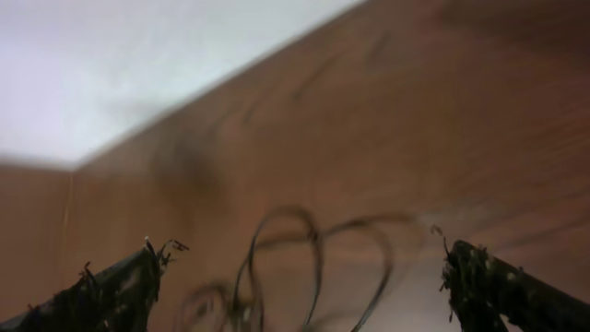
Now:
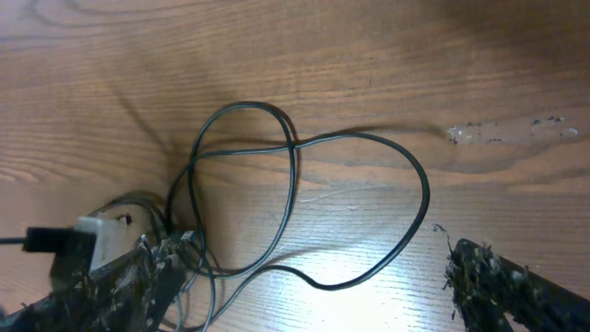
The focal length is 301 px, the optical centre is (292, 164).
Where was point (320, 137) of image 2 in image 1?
[334, 228]
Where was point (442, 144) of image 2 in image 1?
[414, 228]
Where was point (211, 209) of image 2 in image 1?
[265, 289]
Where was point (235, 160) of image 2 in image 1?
[279, 251]
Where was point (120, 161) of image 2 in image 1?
[205, 256]
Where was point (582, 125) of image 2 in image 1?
[505, 208]
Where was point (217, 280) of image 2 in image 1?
out of view
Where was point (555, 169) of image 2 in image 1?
[496, 241]
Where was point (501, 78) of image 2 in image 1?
[444, 179]
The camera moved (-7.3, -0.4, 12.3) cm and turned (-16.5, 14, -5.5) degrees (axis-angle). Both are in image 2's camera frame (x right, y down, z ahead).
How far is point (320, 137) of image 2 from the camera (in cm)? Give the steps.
In image 1: (334, 228)
Lens distortion: small
Without the rotation = (334, 228) rotated by (16.5, -14, 5.5) degrees = (258, 140)
Parallax in x = 258 − 320 = -62 px
Pixels from centre = 258 − 292 = -34 px
Depth = (focal length × move right − pixels from centre × move ahead) / parallax = (301 × (-7.3) − (-34) × 12.3) / (-62) = (-2197.3 − (-418.2)) / (-62) = -1779.1 / (-62) = 28.7 cm
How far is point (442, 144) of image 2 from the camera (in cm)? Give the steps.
In image 1: (414, 228)
Lens distortion: small
Without the rotation = (414, 228) rotated by (16.5, -14, 5.5) degrees = (331, 146)
Parallax in x = 331 − 442 = -111 px
Pixels from centre = 331 − 292 = 39 px
Depth = (focal length × move right − pixels from centre × move ahead) / parallax = (301 × (-7.3) − 39 × 12.3) / (-111) = (-2197.3 − 479.7) / (-111) = -2677 / (-111) = 24.1 cm
